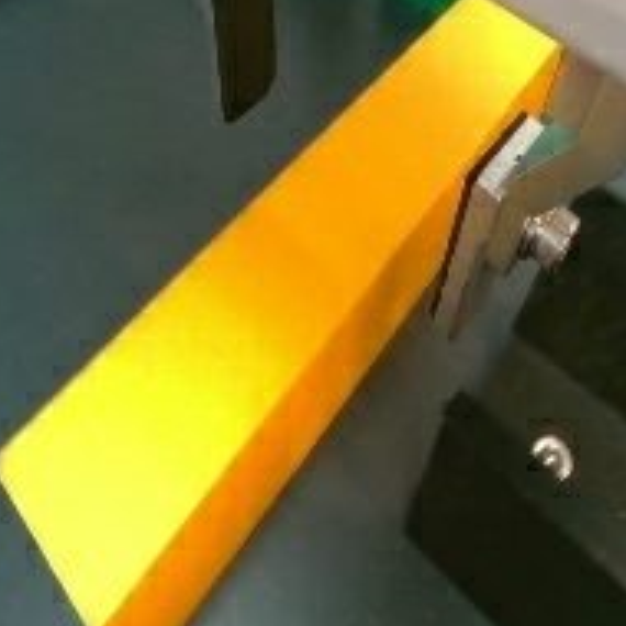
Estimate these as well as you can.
From the lens, point x=472, y=370 is about 6.3 inches away.
By my estimate, point x=228, y=334 is 4.7 inches from the camera.
Point x=126, y=202 and point x=525, y=578 differ in depth, and the closer of them is point x=525, y=578.
Point x=324, y=304 has a depth from the camera of 4.9 inches.
